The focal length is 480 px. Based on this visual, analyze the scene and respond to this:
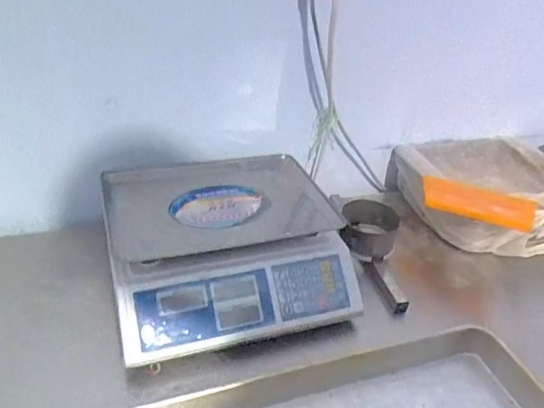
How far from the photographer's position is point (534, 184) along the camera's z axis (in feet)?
3.222

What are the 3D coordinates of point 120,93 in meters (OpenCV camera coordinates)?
(-0.246, -0.180, 0.773)

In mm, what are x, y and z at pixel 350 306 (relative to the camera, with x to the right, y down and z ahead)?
(113, 147, 687)

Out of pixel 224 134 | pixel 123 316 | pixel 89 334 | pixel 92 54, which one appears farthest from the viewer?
pixel 224 134

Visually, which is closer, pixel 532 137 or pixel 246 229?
pixel 246 229

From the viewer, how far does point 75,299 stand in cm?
70.5

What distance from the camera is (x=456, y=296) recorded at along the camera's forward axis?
78.6 cm

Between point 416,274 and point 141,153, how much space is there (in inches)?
19.97

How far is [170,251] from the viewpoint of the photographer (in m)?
0.638

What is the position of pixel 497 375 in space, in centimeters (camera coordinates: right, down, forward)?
(30.9, 23.4, 65.4)

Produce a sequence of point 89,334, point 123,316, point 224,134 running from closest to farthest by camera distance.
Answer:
point 123,316
point 89,334
point 224,134

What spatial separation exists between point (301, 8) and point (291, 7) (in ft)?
0.059

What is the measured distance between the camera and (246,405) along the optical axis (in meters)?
0.580

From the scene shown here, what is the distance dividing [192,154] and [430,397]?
51.6 cm

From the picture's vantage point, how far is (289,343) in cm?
65.2

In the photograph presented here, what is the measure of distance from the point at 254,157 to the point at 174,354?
38.1 centimetres

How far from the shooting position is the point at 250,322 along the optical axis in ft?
2.110

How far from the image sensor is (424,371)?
2.118 ft

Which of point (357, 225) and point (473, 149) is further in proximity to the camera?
point (473, 149)

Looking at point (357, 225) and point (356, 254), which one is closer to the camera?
point (356, 254)

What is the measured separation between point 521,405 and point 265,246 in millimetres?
397

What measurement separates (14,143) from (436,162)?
31.21 inches

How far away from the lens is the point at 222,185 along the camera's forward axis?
31.66 inches
